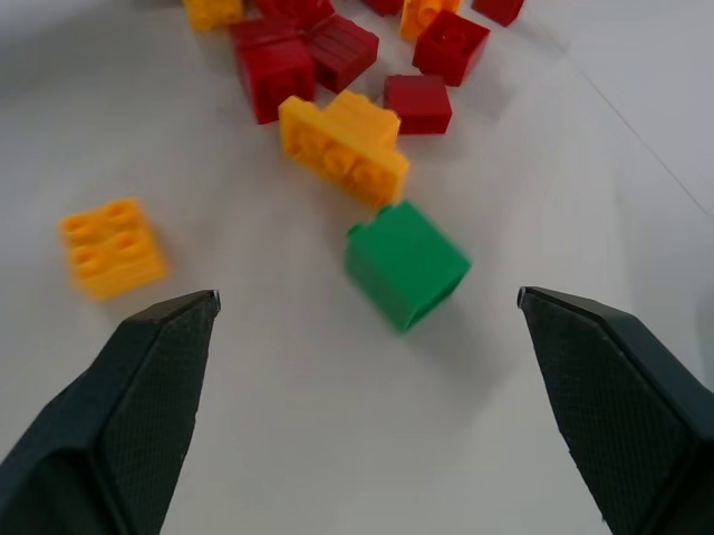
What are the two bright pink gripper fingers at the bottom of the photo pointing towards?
The gripper fingers are dark, nearly black, rather than pink, and they point towards the bricks.
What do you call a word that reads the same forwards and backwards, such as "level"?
A word that reads the same in both directions is called a palindrome.
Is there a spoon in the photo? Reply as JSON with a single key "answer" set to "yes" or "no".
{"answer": "no"}
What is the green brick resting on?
A pale, whitish surface
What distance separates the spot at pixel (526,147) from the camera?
Estimated at 9.2 in.
